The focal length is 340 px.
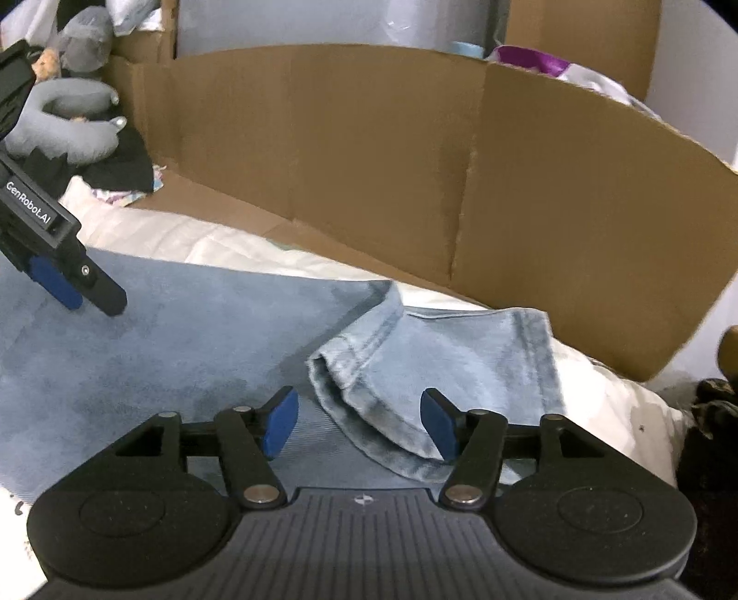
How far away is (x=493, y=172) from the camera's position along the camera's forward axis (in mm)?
230

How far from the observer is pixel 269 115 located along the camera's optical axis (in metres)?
0.350

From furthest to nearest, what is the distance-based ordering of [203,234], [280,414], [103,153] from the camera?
1. [103,153]
2. [203,234]
3. [280,414]

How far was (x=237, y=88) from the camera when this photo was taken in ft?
1.158

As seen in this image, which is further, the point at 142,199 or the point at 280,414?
the point at 142,199

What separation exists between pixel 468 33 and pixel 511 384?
46.2 centimetres

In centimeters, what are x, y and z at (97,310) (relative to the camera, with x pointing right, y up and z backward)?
(-23.0, -0.1, -23.3)

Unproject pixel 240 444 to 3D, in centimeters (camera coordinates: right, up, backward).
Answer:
(-2.9, -3.2, -7.3)

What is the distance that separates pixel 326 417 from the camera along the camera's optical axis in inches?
7.41

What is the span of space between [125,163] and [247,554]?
24.30 inches

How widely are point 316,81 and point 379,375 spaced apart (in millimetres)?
287

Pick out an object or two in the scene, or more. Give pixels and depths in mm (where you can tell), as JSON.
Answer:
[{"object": "grey neck pillow", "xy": [68, 123]}, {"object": "rolled leg hem", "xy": [370, 396], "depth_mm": 181}]

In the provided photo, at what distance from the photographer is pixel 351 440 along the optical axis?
0.177m

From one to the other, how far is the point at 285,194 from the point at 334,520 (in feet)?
1.303

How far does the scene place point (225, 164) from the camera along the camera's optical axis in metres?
0.436

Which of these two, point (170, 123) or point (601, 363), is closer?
point (601, 363)

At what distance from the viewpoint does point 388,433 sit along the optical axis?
0.555 feet

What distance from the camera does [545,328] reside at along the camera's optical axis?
0.744 feet
